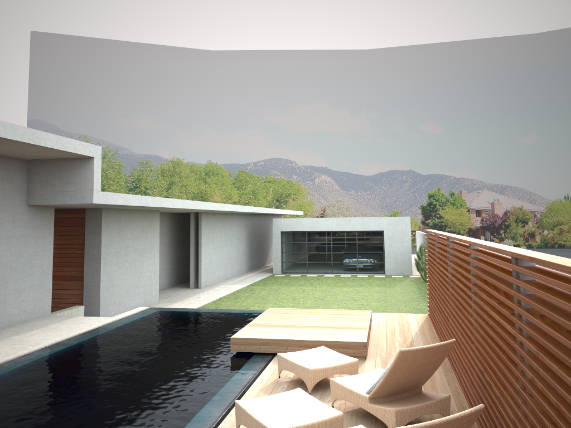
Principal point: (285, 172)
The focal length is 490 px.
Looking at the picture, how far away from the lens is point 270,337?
23.8 ft

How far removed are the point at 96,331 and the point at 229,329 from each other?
2.44m

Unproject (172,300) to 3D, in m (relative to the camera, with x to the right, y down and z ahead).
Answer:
(-3.75, 4.24, 16.38)

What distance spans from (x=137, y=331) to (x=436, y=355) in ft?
19.9

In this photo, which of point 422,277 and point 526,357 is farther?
point 422,277

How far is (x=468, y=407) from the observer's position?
513cm

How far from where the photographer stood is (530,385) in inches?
115

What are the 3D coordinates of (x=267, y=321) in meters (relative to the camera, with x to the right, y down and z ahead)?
(-0.31, 2.56, 8.48)

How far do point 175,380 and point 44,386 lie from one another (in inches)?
61.4

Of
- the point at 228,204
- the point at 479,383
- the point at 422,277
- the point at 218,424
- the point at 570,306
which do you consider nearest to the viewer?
the point at 570,306

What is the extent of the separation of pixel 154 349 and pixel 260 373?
2088 mm

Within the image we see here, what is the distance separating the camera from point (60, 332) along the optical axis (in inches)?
351

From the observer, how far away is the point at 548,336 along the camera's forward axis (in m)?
2.68

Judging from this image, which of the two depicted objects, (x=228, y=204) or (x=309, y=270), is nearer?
(x=228, y=204)

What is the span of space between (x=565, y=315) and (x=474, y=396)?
2985 mm

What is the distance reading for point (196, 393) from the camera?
568 centimetres

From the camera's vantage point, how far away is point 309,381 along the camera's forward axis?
5.55 metres

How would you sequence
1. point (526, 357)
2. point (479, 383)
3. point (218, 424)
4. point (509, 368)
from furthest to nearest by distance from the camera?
point (218, 424) > point (479, 383) > point (509, 368) > point (526, 357)

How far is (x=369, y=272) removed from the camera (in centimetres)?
2398

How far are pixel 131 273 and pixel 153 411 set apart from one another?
30.8 ft

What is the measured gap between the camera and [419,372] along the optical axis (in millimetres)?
4644

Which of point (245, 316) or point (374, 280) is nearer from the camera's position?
point (245, 316)

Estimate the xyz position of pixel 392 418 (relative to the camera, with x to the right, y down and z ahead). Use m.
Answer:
(0.95, 2.18, 4.36)
